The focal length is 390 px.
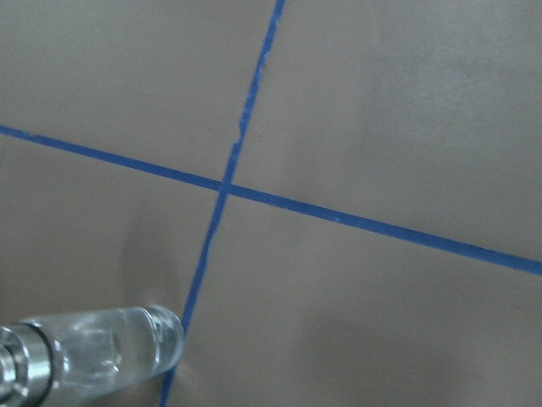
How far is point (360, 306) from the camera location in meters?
0.33

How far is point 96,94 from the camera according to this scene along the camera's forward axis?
48.6 cm

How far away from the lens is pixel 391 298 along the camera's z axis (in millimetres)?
321

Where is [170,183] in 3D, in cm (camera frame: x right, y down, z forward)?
(-10.9, -2.0, 41.9)

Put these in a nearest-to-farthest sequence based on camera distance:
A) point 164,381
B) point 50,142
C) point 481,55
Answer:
point 481,55 < point 164,381 < point 50,142

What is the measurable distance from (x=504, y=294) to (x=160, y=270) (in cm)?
30.7

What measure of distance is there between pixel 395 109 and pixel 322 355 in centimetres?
22.6

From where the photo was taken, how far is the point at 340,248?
34.4cm

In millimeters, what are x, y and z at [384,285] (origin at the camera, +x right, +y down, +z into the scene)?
(94, 69, 325)

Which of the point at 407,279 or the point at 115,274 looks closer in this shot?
the point at 407,279

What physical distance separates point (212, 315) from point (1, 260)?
0.29 meters

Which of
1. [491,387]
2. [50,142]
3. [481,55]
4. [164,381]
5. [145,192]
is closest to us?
[491,387]

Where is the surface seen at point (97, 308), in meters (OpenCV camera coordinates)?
(-0.183, 0.112, 0.412)

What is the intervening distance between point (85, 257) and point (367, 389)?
0.32m

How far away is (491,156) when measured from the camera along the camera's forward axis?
0.32 m

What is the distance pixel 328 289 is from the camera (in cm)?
33.9

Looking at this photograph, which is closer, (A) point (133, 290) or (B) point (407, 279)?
(B) point (407, 279)

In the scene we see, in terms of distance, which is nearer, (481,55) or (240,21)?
(481,55)

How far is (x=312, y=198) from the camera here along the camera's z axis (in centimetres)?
36.3

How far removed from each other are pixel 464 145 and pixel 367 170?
0.08 m

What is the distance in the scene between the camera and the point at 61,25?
1.771 feet

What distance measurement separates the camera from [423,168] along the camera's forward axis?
1.105 ft

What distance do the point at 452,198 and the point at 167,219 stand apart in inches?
10.77
